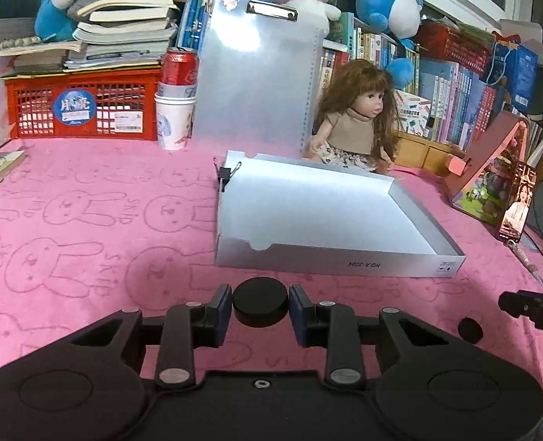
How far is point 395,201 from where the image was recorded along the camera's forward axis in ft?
1.557

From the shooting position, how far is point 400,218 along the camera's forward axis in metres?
0.430

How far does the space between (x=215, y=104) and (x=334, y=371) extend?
50.6 cm

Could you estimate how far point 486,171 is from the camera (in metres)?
0.486

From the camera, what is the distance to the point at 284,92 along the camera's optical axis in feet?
1.659

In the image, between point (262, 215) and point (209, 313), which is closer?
point (209, 313)

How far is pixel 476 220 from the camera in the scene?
1.687 feet

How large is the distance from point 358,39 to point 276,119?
30.3 cm

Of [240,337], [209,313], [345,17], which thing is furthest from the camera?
[345,17]

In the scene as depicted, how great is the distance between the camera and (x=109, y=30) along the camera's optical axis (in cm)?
38.9

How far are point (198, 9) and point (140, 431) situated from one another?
0.584 meters

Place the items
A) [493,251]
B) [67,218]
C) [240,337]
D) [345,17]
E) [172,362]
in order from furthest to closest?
[345,17] > [493,251] > [67,218] > [240,337] > [172,362]

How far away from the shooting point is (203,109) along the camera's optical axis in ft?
1.599

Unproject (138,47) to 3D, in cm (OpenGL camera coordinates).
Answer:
(-23.7, 31.3, -41.9)

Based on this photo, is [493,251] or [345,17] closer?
[493,251]

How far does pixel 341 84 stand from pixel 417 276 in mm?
367

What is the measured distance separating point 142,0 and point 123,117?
0.235 metres

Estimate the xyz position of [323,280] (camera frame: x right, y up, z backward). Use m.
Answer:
(0.051, -0.059, -0.279)

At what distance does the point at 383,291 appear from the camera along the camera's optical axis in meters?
0.281

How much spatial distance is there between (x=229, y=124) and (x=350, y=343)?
48.6cm

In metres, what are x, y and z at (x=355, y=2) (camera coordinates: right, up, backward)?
(0.225, 0.569, -0.584)

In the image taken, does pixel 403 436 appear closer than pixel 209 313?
Yes

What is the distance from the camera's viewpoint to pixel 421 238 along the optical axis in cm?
39.0
